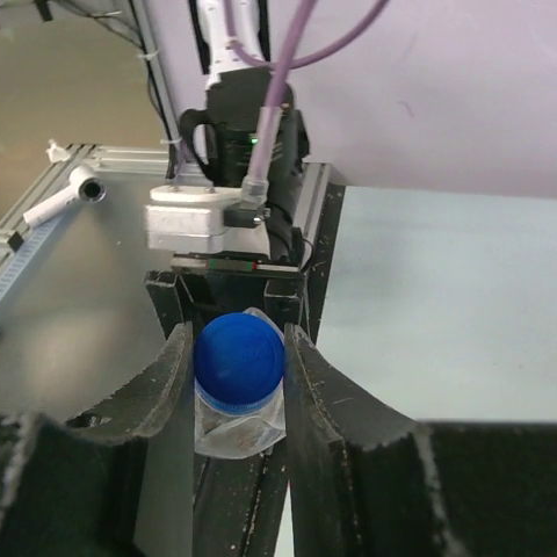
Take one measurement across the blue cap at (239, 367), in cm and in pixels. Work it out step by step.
Actual size: about 3.0 cm
Endpoints: (239, 313), (239, 412)
Size in pixels = 412 - 313 = 99 px
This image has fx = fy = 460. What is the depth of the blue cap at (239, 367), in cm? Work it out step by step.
Distance from the camera = focal length * actual size / size in pixels = 460 * 3.0 / 99 = 13.9 cm
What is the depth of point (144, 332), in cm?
64.6
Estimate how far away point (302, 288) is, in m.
0.267
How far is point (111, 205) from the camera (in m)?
0.855
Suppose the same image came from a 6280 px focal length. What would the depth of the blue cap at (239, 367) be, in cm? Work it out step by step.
Distance from the camera = focal length * actual size / size in pixels = 6280 * 3.0 / 99 = 190.3 cm
